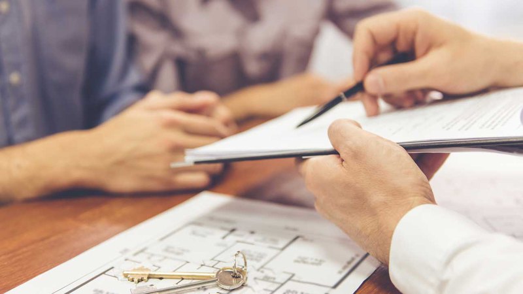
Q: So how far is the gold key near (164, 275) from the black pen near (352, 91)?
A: 0.238 m
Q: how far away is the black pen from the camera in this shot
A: 0.570 m
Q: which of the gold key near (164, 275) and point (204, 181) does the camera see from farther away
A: point (204, 181)
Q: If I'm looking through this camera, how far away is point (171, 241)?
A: 0.480 m
